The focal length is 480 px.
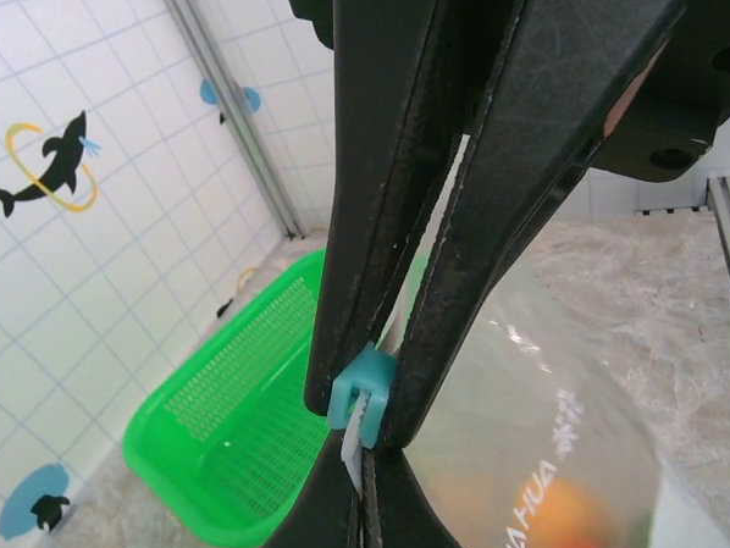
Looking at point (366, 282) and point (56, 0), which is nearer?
point (366, 282)

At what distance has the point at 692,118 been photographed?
0.097m

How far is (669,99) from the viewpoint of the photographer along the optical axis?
9.7 centimetres

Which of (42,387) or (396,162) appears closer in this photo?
(396,162)

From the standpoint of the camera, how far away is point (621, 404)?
0.460 meters

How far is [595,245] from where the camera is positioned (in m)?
0.652

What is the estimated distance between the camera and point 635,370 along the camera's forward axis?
48.5 cm

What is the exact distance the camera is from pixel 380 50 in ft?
0.209

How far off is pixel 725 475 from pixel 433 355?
0.451m

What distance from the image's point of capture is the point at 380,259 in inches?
2.72

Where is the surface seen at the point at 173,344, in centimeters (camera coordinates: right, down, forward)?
(-31.2, 11.5, 77.2)

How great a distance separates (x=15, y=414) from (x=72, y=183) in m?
0.301

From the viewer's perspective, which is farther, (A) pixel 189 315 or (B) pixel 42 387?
(A) pixel 189 315

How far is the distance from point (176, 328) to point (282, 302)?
236 millimetres

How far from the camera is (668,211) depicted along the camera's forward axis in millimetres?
683

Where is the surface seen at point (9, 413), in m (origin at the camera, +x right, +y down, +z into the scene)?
(-0.426, 0.167, 0.558)

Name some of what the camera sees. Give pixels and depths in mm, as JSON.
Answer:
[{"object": "green basket", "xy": [247, 443], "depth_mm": 569}]

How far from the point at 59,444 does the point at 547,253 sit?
702mm
